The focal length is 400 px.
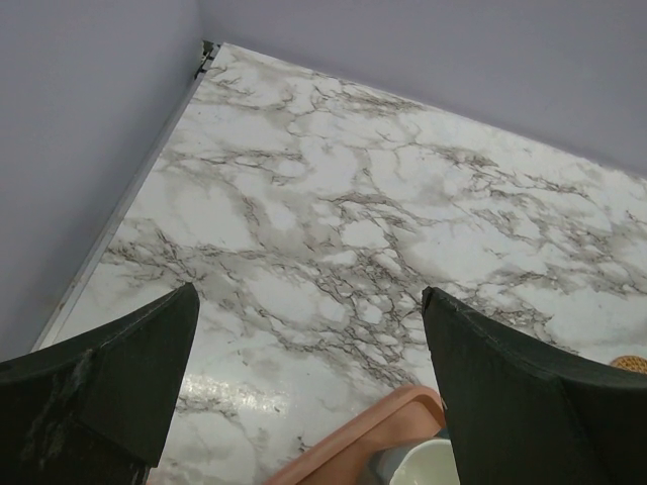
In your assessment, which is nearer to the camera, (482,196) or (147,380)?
(147,380)

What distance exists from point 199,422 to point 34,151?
10.62 inches

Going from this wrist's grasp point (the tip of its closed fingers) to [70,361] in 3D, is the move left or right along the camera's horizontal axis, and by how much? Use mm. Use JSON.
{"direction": "left", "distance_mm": 47}

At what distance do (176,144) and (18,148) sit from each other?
0.203m

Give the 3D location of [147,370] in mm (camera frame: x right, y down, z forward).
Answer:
(-49, 34, 108)

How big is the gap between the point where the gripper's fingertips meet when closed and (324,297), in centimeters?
28.8

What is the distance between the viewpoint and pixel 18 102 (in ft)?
0.943

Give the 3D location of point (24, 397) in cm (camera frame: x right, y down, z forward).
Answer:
(-5.0, 2.5, 6.5)

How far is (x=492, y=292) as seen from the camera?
47.6 cm

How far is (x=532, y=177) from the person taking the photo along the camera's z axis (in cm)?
57.4

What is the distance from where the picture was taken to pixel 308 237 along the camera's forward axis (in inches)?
18.25

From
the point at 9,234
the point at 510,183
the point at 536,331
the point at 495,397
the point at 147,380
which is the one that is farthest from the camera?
the point at 510,183

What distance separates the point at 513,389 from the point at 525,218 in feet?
1.698

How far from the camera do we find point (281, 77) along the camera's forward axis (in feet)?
1.877

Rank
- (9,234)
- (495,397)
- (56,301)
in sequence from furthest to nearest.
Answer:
(56,301) > (9,234) > (495,397)

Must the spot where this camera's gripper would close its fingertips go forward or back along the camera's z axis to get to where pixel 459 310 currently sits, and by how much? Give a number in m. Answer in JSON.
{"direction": "back", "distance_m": 0.033}

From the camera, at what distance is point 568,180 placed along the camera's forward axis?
585mm

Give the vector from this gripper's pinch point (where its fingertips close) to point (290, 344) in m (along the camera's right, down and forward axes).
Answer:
(-0.030, 0.080, 0.257)

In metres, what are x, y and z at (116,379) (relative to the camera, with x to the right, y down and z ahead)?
(-0.050, 0.031, 0.093)

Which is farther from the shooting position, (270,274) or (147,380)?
(270,274)

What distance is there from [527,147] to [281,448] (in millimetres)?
541

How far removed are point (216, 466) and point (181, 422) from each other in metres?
0.050

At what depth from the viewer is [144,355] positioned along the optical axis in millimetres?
106

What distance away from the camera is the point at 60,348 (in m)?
0.090

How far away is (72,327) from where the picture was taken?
376 millimetres

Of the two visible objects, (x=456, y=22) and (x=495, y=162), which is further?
(x=495, y=162)
